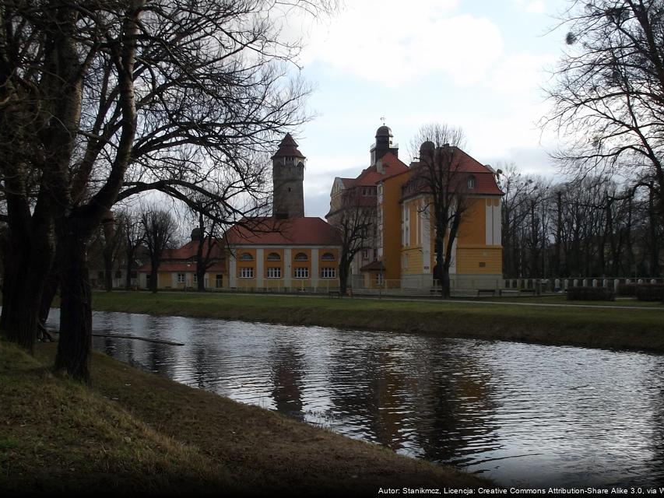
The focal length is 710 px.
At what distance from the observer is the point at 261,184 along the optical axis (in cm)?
1421

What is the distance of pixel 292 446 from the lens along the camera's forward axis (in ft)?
31.2

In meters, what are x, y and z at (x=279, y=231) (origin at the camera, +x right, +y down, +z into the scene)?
(-1.10, -0.36, 14.71)

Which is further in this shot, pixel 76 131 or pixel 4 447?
pixel 76 131

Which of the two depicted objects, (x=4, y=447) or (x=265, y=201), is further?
(x=265, y=201)

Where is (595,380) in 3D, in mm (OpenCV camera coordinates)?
(6650, 3326, 18015)

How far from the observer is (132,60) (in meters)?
11.5

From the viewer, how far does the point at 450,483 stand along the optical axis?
8.22 meters

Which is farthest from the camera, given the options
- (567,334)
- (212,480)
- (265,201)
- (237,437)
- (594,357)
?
(567,334)

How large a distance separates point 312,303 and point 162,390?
32579 mm

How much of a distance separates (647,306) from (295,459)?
32041mm

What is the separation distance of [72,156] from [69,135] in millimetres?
1165

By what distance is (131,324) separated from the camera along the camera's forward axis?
4128 centimetres

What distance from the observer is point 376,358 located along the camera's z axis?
23366 mm

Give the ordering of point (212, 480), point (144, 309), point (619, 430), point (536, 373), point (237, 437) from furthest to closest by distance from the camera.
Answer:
point (144, 309) > point (536, 373) > point (619, 430) > point (237, 437) > point (212, 480)

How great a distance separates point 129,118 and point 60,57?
1793 mm

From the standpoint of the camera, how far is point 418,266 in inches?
2874

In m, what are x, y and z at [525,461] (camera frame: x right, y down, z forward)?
(2.75, 3.04, 10.19)

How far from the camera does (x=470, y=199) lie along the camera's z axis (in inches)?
2454

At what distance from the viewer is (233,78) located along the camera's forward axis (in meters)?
12.2

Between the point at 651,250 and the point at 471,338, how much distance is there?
44.7 metres

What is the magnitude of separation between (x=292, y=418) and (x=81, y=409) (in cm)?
474

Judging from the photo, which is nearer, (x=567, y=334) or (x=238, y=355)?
(x=238, y=355)
